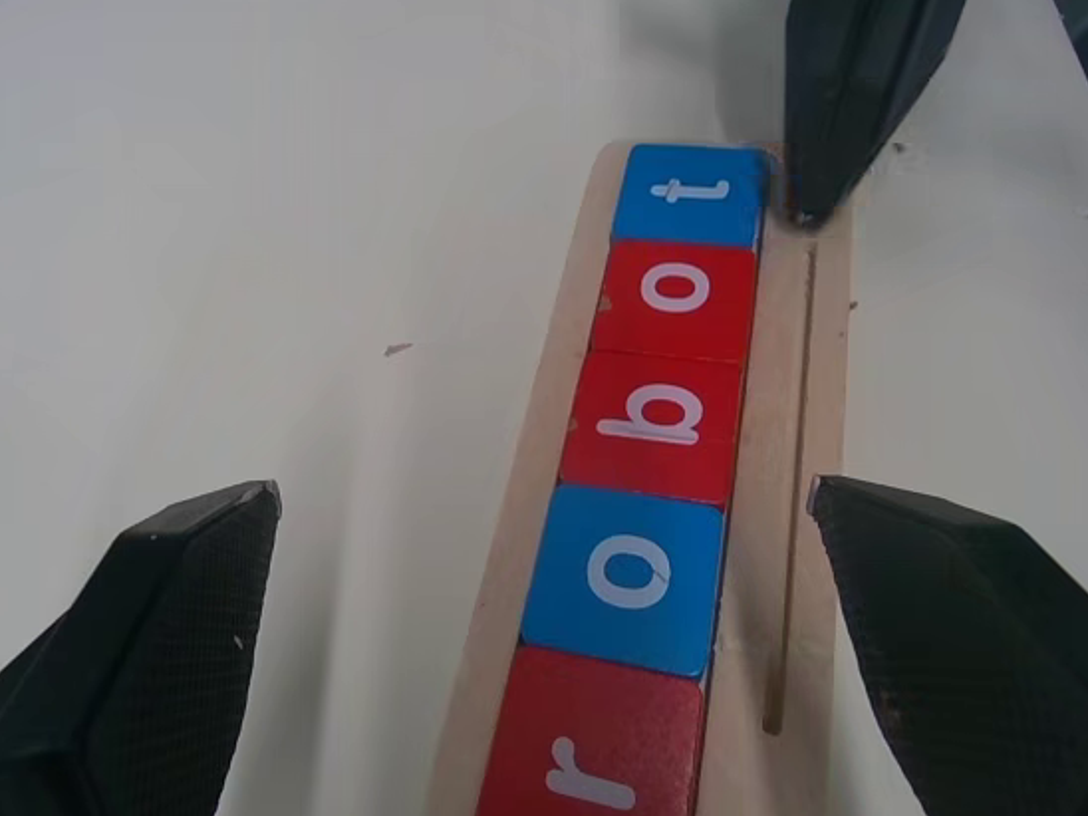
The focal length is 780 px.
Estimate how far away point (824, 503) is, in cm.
10.4
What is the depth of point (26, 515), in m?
0.164
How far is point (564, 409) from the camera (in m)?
0.154
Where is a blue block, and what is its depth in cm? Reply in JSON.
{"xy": [624, 592], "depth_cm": 12.1}
